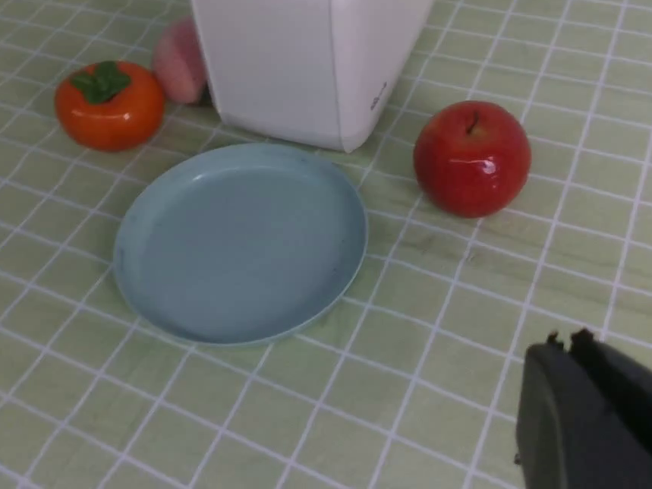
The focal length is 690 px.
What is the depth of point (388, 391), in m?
0.43
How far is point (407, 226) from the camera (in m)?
0.51
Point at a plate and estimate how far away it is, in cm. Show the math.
Position in the image: (240, 243)
Edge pixels: (115, 244), (366, 244)
Size in the image = 366 - 115 = 251 px
Actual size ≈ 18.7 cm
Depth = focal length × actual size / size in the image = 690 × 18.7 / 251 = 51.4 cm
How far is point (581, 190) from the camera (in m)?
0.52
